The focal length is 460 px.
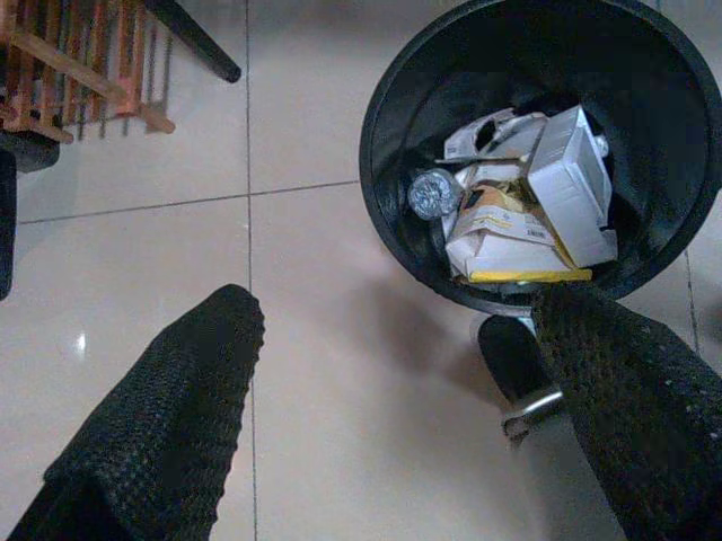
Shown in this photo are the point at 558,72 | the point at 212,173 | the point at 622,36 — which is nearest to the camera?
the point at 622,36

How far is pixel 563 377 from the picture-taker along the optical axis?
91 mm

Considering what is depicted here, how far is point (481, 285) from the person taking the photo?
0.41m

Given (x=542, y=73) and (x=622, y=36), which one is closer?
(x=622, y=36)

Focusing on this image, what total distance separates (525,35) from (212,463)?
1.384ft

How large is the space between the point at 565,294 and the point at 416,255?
1.069 feet

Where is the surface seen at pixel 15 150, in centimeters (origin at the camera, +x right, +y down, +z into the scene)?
(-53.3, -18.9, 69.3)

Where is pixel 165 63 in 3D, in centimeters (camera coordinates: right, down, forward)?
(-31.0, -32.8, 70.6)

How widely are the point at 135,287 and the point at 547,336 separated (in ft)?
2.38

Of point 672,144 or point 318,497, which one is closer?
point 672,144

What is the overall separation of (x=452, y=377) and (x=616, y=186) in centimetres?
29.4

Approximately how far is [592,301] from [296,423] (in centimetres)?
59.6

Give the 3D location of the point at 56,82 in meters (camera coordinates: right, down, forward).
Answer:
(-0.458, -0.286, 0.675)

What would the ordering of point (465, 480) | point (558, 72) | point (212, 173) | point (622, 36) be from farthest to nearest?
point (212, 173)
point (465, 480)
point (558, 72)
point (622, 36)

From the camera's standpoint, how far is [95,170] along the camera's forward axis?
28.79 inches

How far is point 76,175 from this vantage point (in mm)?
740

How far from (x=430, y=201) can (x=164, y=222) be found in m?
0.45

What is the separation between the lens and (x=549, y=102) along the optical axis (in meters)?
0.47

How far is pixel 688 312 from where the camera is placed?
54.6 cm

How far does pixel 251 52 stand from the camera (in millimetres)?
678

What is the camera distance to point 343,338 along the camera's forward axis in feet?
2.04

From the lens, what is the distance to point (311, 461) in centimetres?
62.1
